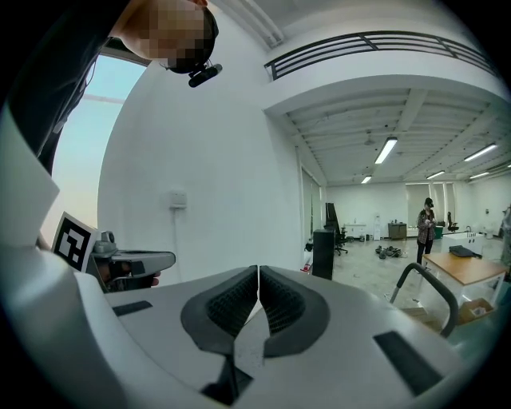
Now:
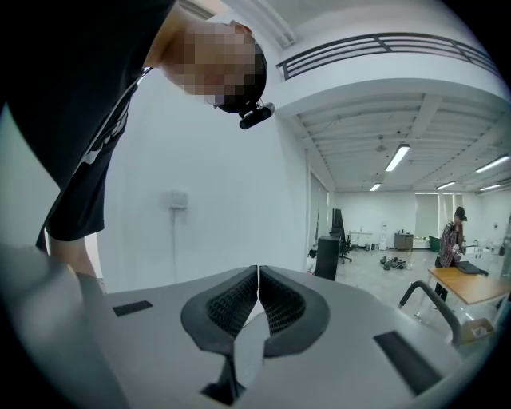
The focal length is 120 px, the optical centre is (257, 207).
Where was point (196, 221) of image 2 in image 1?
[195, 220]
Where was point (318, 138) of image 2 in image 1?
[308, 135]
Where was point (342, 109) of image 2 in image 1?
[330, 106]
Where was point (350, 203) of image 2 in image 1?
[342, 196]
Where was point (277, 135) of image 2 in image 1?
[268, 133]
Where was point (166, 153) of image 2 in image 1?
[163, 155]
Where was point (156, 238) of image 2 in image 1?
[157, 238]
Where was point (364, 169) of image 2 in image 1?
[354, 163]
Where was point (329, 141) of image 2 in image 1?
[318, 137]
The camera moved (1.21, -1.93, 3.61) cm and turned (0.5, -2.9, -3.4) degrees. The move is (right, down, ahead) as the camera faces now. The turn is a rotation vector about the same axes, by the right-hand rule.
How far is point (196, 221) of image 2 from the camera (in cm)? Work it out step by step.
In image 1: (195, 220)
Lens distortion: small
With the camera's turn undone = (195, 220) rotated by (-0.5, 2.9, 3.4) degrees = (202, 217)
Parallax in x = 202 - 196 = 6 px, too small to triangulate
Estimated depth ≈ 61.1 cm
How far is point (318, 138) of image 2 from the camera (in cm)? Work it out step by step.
In image 1: (308, 135)
Lens distortion: too large to triangulate
Estimated depth ≈ 194.1 cm
